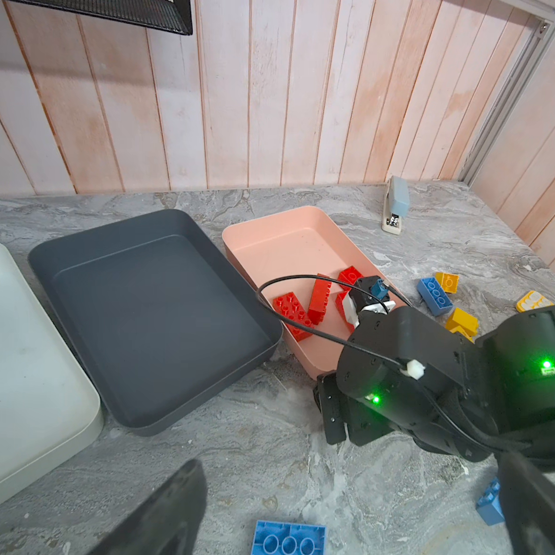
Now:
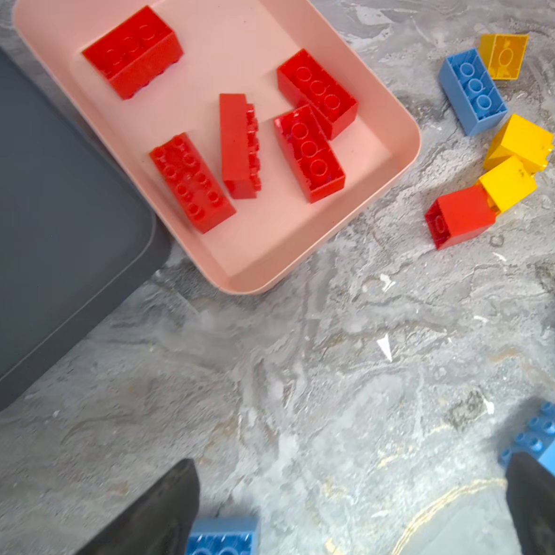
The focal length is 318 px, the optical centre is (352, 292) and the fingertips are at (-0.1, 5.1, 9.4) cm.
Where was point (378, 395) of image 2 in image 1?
[396, 453]
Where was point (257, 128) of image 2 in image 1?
[329, 293]
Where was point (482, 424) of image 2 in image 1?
[462, 481]
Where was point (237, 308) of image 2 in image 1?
[310, 389]
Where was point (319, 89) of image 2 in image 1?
[359, 283]
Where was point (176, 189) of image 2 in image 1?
[288, 316]
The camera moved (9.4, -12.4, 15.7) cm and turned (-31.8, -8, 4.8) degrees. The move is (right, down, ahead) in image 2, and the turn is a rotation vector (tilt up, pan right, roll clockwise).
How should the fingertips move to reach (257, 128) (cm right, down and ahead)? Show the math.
In image 1: (329, 293)
Lens distortion: small
Corrected for the turn = (329, 293) rotated by (31.8, 8, -4.8) degrees = (366, 97)
Parallax in x = 366 − 257 = 109 px
Pixels from centre = 366 − 352 = 14 px
Depth = (focal length × move right − pixels from centre × move ahead) ÷ parallax = (318 × 9.4 − 14 × 15.7) ÷ 109 = (2989.2 − 219.8) ÷ 109 = 2769.4 ÷ 109 = 25.4 cm
Right of the camera ≈ -7.7 cm
Down from the camera ≈ -12.3 cm
Offset = (right, down, depth) − fingertips = (-7.7, -12.3, 25.4) − (-0.1, 5.1, 9.4) = (-7.6, -17.4, 16.0) cm
Between the fingers? no
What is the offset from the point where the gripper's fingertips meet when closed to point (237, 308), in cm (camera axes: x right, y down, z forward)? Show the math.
In image 1: (310, 389)
Lens distortion: small
Corrected for the turn = (310, 389) rotated by (31.8, 8, -4.8) degrees = (357, 209)
Parallax in x = 357 − 237 = 120 px
Pixels from centre = 357 − 352 = 5 px
Depth = (focal length × move right − pixels from centre × move ahead) ÷ parallax = (318 × 9.4 − 5 × 15.7) ÷ 120 = (2989.2 − 78.5) ÷ 120 = 2910.7 ÷ 120 = 24.3 cm
Right of the camera = (x − centre x) × depth ÷ focal length = (237 − 352) × 24.3 ÷ 318 = -8.8 cm
Down from the camera = (y − centre y) × depth ÷ focal length = (308 − 292) × 24.3 ÷ 318 = 1.2 cm
Offset = (right, down, depth) − fingertips = (-8.8, 1.2, 24.3) − (-0.1, 5.1, 9.4) = (-8.7, -3.9, 14.9) cm
Between the fingers? no
